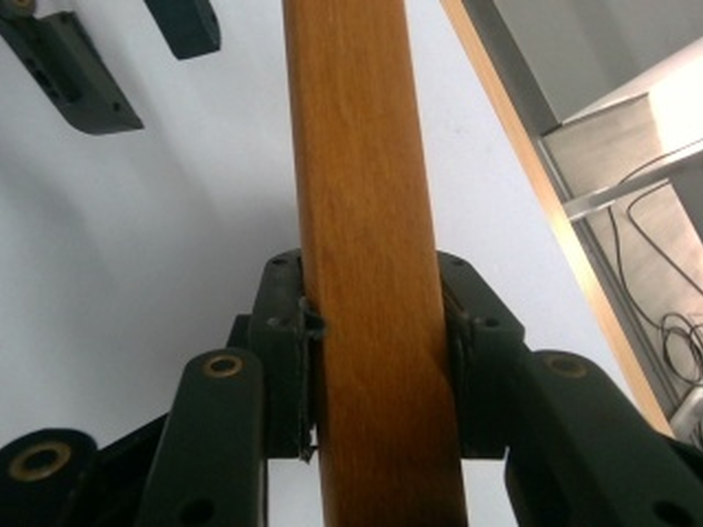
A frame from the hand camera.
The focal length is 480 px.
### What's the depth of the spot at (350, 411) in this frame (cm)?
about 8.0 cm

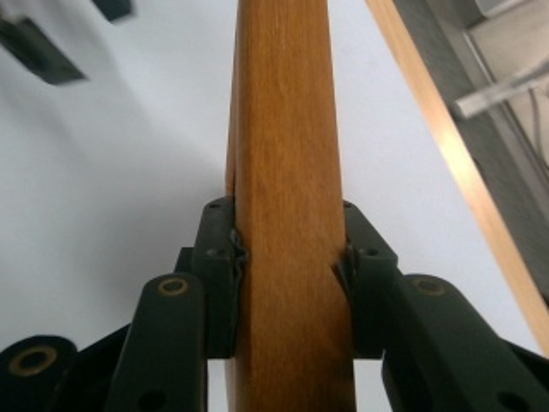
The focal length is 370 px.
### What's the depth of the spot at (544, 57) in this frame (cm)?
about 174.6 cm

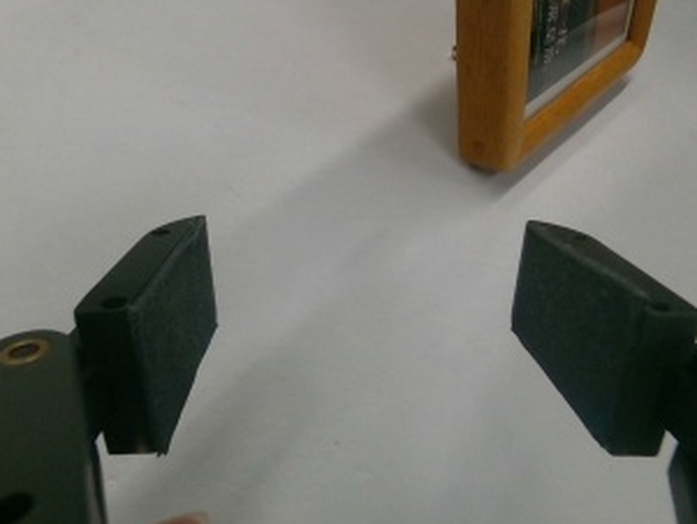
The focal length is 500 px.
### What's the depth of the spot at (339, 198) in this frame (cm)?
about 17.9 cm

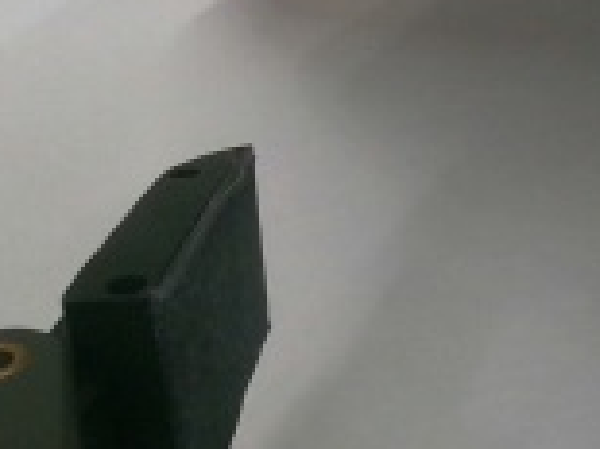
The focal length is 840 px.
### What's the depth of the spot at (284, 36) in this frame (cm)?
about 18.9 cm

